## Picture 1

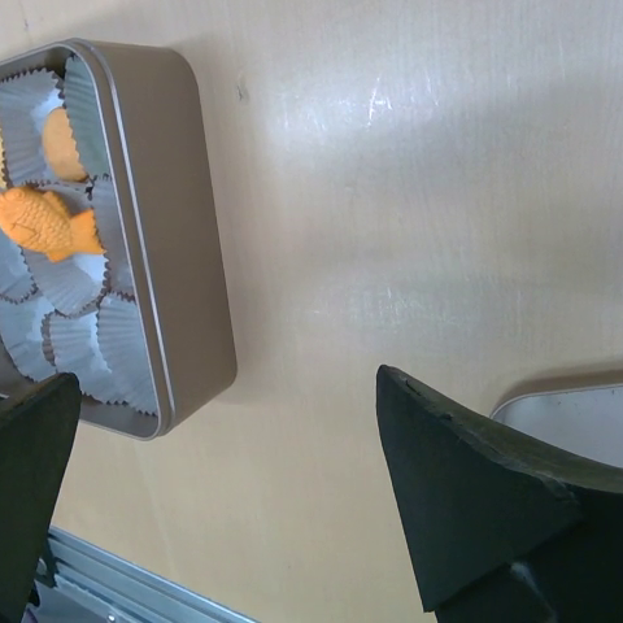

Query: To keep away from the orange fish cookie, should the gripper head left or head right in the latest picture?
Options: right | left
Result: right
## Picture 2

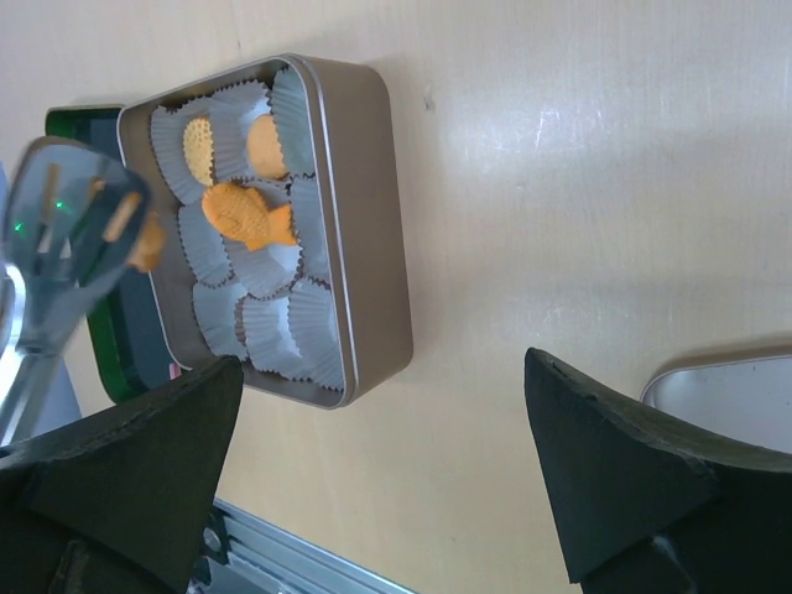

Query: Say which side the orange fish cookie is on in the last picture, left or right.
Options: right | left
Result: left
